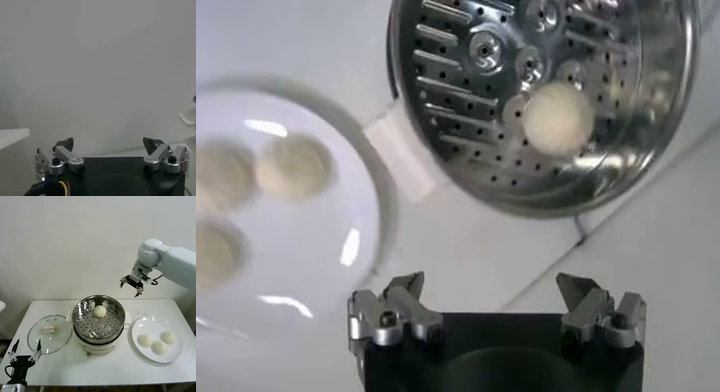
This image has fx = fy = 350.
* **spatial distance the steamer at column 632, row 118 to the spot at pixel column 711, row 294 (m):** 0.528
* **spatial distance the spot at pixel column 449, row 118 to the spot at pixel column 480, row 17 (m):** 0.103
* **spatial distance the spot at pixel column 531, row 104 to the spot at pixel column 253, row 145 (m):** 0.343
